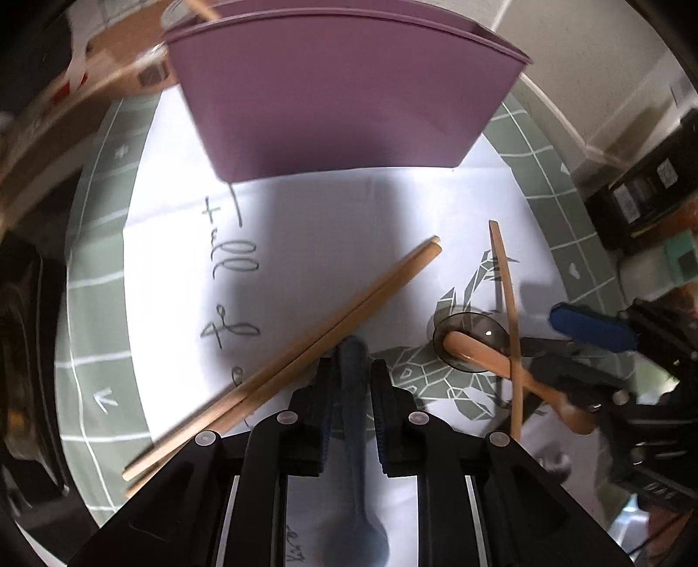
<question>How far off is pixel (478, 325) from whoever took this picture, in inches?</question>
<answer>5.7 in from the camera.</answer>
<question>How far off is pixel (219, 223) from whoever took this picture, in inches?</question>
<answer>5.5 in from the camera.</answer>
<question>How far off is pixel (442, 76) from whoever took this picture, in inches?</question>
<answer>3.8 in from the camera.</answer>
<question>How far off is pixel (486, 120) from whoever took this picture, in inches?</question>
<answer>5.1 in from the camera.</answer>
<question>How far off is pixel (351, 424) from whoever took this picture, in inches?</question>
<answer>4.7 in from the camera.</answer>
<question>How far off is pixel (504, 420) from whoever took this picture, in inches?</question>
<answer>5.0 in from the camera.</answer>
